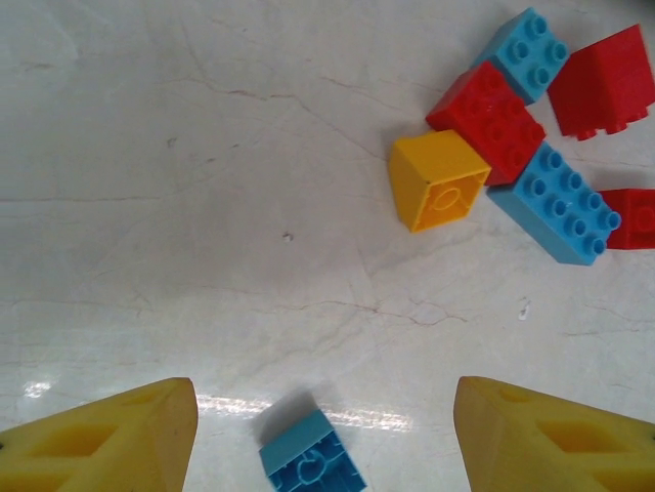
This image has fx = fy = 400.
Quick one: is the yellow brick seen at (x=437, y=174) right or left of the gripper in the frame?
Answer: right
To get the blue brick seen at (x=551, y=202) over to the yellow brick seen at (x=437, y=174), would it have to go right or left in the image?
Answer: left
